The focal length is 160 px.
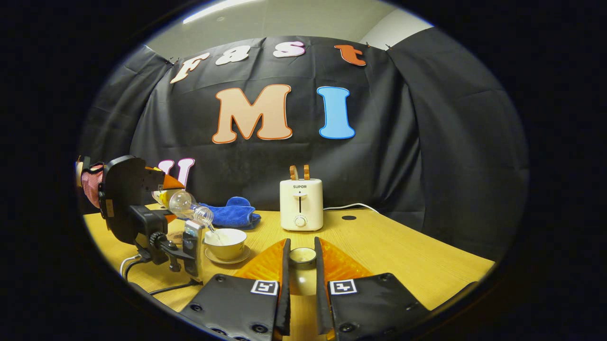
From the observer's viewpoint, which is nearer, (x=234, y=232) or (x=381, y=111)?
(x=234, y=232)

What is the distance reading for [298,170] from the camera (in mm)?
675

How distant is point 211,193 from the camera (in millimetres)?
678

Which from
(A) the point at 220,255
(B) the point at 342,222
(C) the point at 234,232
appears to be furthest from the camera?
(B) the point at 342,222

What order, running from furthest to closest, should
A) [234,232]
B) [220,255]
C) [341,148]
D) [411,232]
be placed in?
[341,148] > [411,232] > [234,232] > [220,255]

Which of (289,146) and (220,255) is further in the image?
(289,146)

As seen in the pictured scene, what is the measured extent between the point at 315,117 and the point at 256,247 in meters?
0.63

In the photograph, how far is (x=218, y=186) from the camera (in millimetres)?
678

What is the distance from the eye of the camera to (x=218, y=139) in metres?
0.64

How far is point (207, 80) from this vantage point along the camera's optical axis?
0.62 metres

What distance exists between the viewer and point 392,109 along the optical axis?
60.0cm

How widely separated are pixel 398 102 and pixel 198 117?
3.457 feet

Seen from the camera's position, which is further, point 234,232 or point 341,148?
point 341,148

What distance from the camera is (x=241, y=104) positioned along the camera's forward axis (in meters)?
0.63

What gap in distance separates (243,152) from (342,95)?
57.6cm

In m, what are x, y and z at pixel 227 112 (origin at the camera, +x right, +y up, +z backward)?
(-0.374, 0.343, -0.630)

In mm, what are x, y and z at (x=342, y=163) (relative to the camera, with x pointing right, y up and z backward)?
(167, 53, -650)

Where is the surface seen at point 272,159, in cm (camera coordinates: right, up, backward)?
(-13.9, 7.4, -67.4)

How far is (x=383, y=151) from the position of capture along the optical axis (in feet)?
2.03

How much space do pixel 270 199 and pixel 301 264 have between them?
24.27 inches

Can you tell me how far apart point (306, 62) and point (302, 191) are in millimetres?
823

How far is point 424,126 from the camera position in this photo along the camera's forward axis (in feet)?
1.64

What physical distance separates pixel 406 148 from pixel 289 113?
568mm
